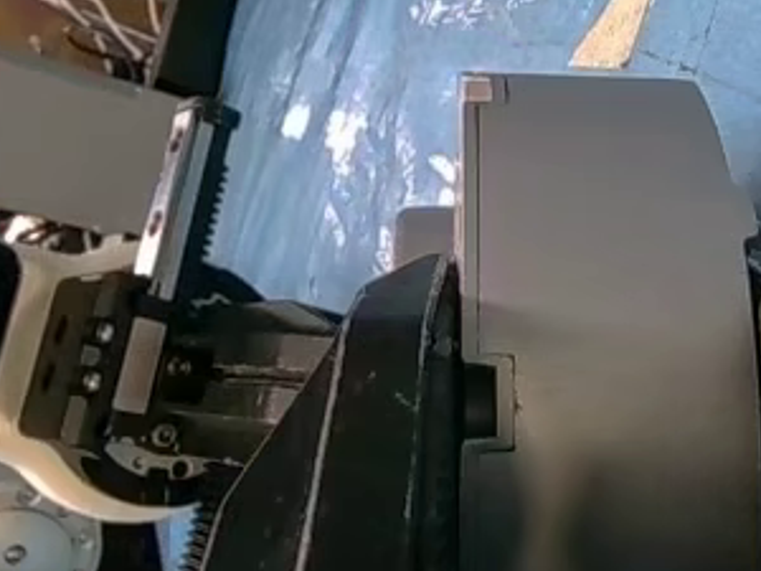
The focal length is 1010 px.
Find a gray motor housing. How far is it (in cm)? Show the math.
Pixel: (599, 425)
Edges: (471, 437), (760, 436)
Size in the image = sqrt((760 - 471)^2 + (437 - 436)^2) = 289 px
True size: about 2.3 cm
Depth = focal length * true size / size in the image = 1010 * 2.3 / 289 = 8.0 cm
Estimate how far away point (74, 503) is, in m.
0.20
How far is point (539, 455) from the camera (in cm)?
7.9
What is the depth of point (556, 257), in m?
0.09
